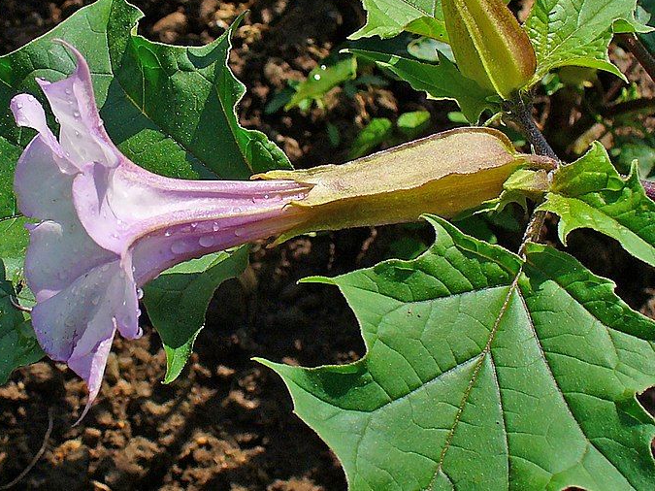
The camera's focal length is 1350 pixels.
From the look of it, the flower tube is 23.2 centimetres from the camera.
